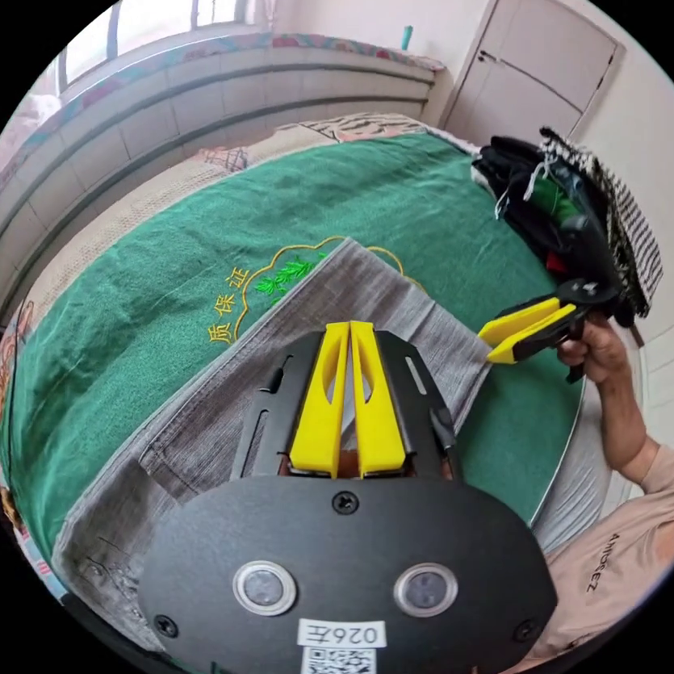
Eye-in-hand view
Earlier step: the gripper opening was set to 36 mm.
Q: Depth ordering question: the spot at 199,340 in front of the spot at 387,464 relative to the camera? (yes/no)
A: No.
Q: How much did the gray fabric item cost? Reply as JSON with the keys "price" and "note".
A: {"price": null, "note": "The photo does not show what the gray fabric item cost."}
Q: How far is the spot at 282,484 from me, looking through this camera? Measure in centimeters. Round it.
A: About 5 centimetres.
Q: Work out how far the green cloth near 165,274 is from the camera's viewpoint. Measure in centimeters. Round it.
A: About 30 centimetres.
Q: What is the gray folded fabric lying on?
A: The gray folded fabric is lying on a green cloth.
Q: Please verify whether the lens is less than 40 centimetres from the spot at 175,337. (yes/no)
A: Yes.
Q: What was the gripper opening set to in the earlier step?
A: 36 mm
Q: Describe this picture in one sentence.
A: A fisheye view shows a black gripper with yellow fingers over folded gray fabric on a green cloth, while a person at the right holds a similar gripper near a pile of dark clothes.
